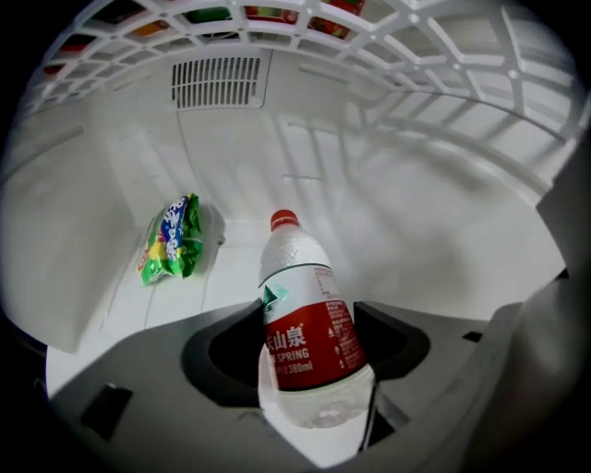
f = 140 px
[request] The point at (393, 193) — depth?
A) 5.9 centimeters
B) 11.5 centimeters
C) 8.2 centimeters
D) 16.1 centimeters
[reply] B
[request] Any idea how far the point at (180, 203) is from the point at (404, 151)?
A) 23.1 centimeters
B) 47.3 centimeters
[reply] A
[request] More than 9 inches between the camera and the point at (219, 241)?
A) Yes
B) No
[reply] B
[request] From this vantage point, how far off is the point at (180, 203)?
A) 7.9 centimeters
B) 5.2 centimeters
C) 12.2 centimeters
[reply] C
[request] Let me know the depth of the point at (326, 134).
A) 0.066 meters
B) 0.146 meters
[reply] B
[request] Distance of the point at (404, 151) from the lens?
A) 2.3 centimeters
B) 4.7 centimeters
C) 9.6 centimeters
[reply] C
